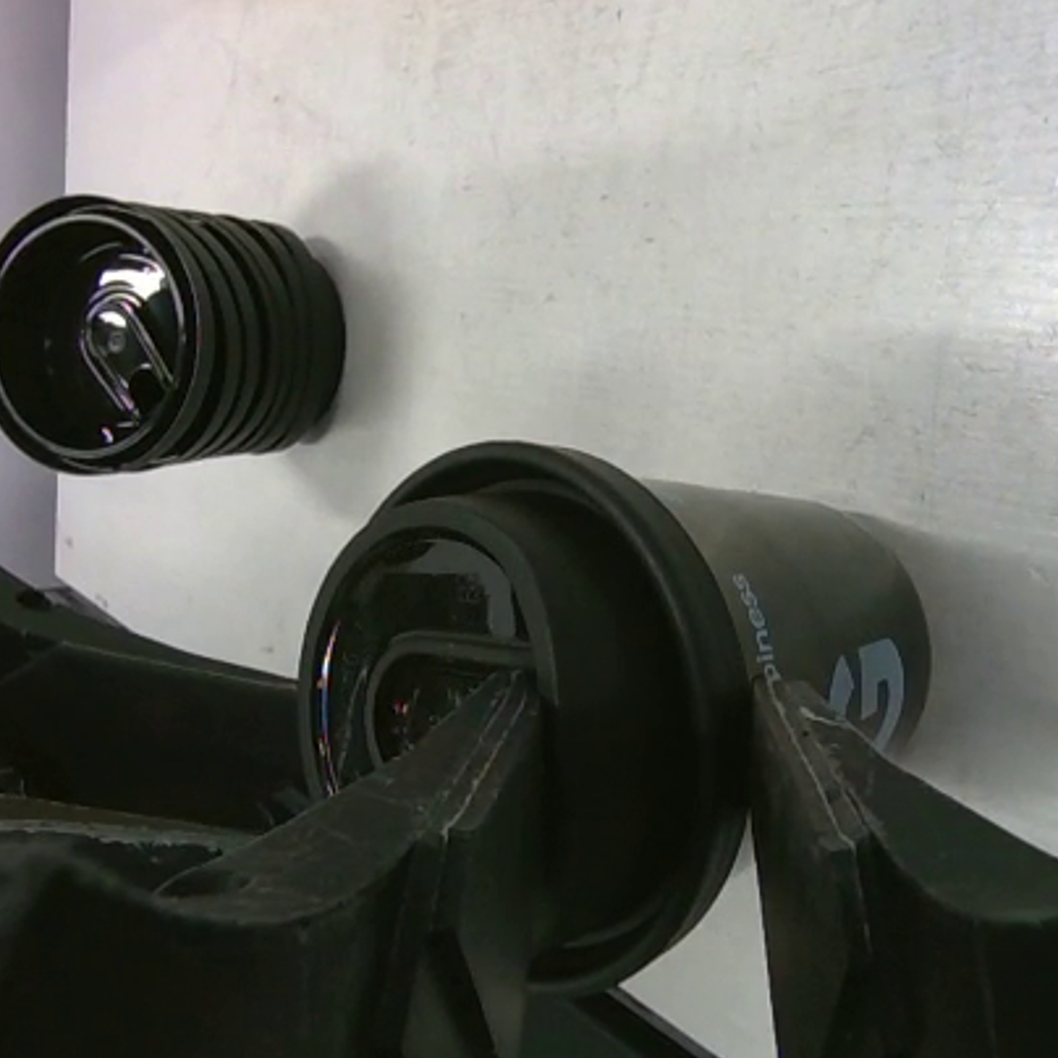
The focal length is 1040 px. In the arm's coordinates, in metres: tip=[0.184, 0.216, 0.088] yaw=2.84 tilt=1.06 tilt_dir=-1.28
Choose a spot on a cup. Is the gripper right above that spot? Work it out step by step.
Cup: pixel (807, 624)
Spot straight below the gripper: (849, 620)
Offset right in the picture ≈ 0.007 m (measured parallel to the ground, though from here the point appears left of the landing spot)
Offset up in the picture ≈ 0.002 m
Picture right, in the arm's axes = (cos(yaw), sin(yaw)) = (cos(2.84), sin(2.84)) = (-0.955, 0.297)
Picture up, in the arm's axes = (-sin(yaw), cos(yaw)) = (-0.297, -0.955)
Move = offset right × picture right + offset up × picture up = 0.007 × (-0.955, 0.297) + 0.002 × (-0.297, -0.955) = (-0.007, 0.000) m
New position = tip + move = (0.184, 0.216) + (-0.007, 0.000) = (0.177, 0.216) m
Distance to move = √((-0.007)² + 0.000²) = 0.007 m
Lined up (within 0.02 m)? 0.007 < 0.02, so yes
